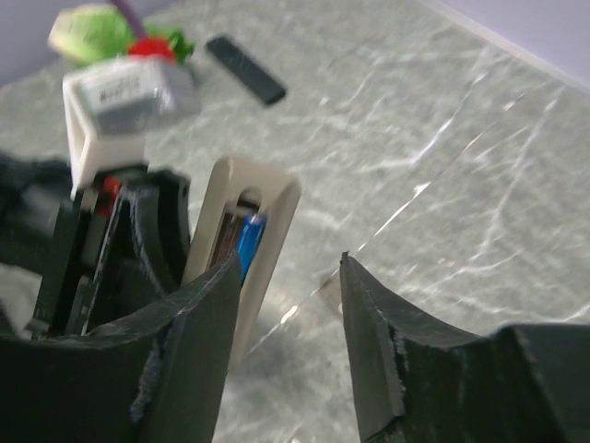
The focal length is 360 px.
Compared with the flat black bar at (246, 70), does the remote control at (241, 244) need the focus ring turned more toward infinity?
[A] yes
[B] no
[B]
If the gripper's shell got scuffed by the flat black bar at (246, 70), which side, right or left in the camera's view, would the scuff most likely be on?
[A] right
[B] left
[B]
